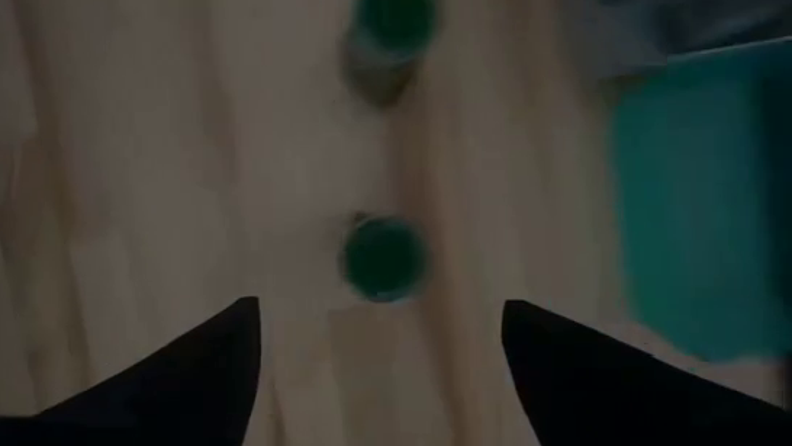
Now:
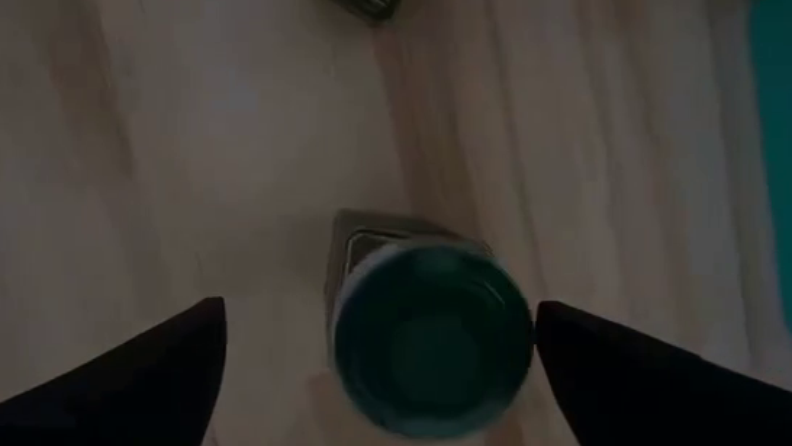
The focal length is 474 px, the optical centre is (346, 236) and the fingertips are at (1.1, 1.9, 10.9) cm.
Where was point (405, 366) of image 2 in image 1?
[373, 265]
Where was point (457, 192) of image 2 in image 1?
[425, 211]
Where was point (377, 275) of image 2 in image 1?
[364, 226]
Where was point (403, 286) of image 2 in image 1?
[374, 231]
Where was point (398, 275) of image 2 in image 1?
[373, 227]
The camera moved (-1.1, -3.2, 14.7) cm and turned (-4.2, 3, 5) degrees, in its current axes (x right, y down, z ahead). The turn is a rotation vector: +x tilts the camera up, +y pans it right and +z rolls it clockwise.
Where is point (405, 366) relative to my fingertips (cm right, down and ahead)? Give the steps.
In image 1: (373, 265)
Lens distortion: small
Corrected for the turn = (373, 265) rotated by (4.2, -3, -5) degrees = (349, 229)
Shift in y = 229 - 366 = -137 px
Pixels from centre = 229 - 236 = -7 px
Depth = (focal length * move down - pixels from centre * move ahead) / shift = (474 * (-3.2) - (-7) * 14.7) / (-137) = (-1516.8 - (-102.9)) / (-137) = -1413.9 / (-137) = 10.3 cm
Right of the camera = (x - centre x) * depth / focal length = (405 - 346) * 10.3 / 474 = 1.3 cm
Down from the camera = (y - centre y) * depth / focal length = (366 - 236) * 10.3 / 474 = 2.8 cm
From the fingertips = (right, down, depth) - fingertips = (1.3, 2.8, 10.3) - (1.1, 1.9, 10.9) = (0.2, 0.9, -0.6) cm
Is that point where the fingertips would close? yes
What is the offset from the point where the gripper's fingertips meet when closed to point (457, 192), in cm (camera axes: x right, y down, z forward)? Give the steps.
In image 1: (425, 211)
Lens distortion: small
Corrected for the turn = (425, 211) rotated by (4.2, -3, -5) degrees = (396, 171)
Shift in x = 396 - 457 = -61 px
Pixels from centre = 396 - 346 = 50 px
Depth = (focal length * move right - pixels from centre * move ahead) / shift = (474 * (-1.1) - 50 * 14.7) / (-61) = (-521.4 - 735) / (-61) = -1256.4 / (-61) = 20.6 cm
Right of the camera = (x - centre x) * depth / focal length = (457 - 346) * 20.6 / 474 = 4.8 cm
Down from the camera = (y - centre y) * depth / focal length = (192 - 236) * 20.6 / 474 = -1.9 cm
From the fingertips = (right, down, depth) - fingertips = (4.8, -1.9, 20.6) - (1.1, 1.9, 10.9) = (3.7, -3.8, 9.7) cm
Is that point where the fingertips would close? no
